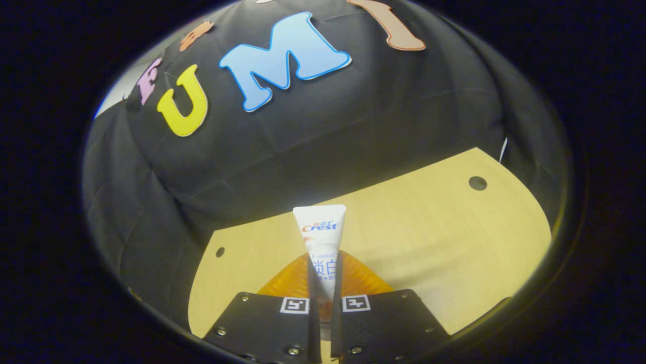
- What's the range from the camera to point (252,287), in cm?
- 31 cm.
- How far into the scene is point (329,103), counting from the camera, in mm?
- 379 mm.
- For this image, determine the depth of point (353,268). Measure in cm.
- 11 cm.
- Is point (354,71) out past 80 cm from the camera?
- No.
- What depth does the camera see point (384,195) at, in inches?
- 17 in.
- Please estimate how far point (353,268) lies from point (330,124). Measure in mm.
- 402 mm.
